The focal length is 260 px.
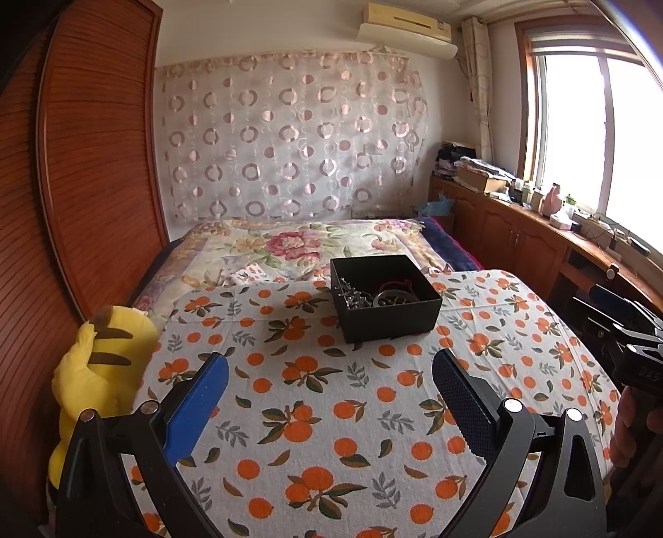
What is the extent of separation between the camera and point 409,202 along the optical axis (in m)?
2.212

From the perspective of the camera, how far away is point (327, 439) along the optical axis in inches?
8.26

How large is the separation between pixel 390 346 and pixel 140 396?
32.7 cm

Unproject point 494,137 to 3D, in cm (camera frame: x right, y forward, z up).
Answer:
(143.1, 162.6, 126.4)

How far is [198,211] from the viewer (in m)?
1.961

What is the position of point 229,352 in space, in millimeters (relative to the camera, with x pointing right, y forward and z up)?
(-130, 298, -90)

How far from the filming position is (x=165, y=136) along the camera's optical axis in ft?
5.077

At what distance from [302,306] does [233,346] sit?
0.400 feet

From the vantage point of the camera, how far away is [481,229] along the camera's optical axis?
5.217 ft

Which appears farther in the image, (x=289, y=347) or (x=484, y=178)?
(x=484, y=178)

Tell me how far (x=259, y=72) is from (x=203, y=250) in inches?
61.35

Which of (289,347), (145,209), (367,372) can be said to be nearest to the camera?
(367,372)

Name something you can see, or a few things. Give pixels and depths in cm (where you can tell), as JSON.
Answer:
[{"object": "cluttered cabinet", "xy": [518, 232], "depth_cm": 124.2}, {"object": "wooden wardrobe", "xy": [83, 166]}, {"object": "dark beaded bracelet", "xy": [393, 299]}, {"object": "yellow plush toy", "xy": [99, 372]}, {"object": "floral cover", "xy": [298, 244], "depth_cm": 121.3}, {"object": "orange-print cloth", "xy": [323, 414], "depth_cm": 23.5}]

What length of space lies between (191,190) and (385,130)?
1733mm

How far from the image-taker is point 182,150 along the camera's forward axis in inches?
65.17

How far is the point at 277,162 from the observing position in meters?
1.895

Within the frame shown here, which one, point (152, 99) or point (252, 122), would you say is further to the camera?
point (252, 122)

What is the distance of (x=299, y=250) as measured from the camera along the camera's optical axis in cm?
116.9
